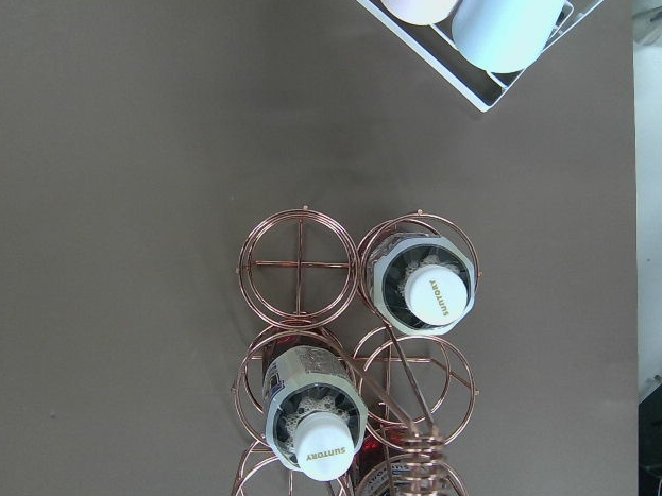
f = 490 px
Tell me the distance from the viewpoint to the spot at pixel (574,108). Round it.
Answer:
48 centimeters.
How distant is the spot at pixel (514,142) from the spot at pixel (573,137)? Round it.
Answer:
6 centimeters.
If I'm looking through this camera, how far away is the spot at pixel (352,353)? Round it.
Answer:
47 centimeters.
